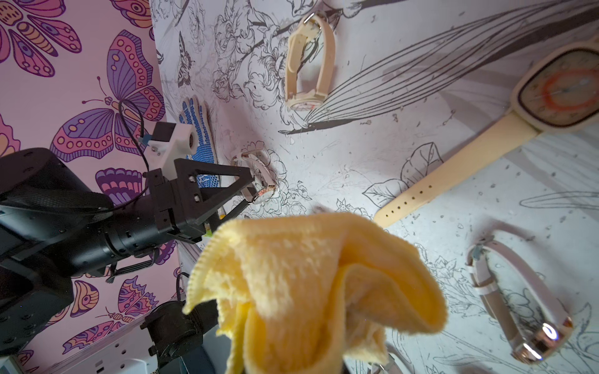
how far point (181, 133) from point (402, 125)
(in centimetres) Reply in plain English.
Straight line: 24.9 cm.

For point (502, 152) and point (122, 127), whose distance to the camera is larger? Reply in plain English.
Point (122, 127) is the farther one.

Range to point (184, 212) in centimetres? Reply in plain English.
Depth: 20.1 cm.

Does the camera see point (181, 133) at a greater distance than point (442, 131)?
yes

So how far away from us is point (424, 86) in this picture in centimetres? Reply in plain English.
About 14.1 cm.

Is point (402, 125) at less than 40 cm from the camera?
yes

